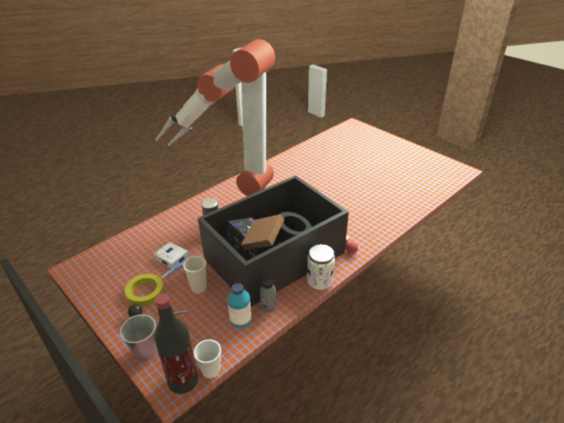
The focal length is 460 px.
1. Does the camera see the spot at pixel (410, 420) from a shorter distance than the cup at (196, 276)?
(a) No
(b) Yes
(a) No
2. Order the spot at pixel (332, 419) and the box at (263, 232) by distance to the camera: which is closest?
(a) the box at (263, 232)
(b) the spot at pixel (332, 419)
(a) the box at (263, 232)
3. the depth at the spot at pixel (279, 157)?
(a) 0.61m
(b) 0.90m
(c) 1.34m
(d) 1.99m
(d) 1.99m
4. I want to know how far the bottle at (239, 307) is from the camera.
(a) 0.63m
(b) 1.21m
(b) 1.21m
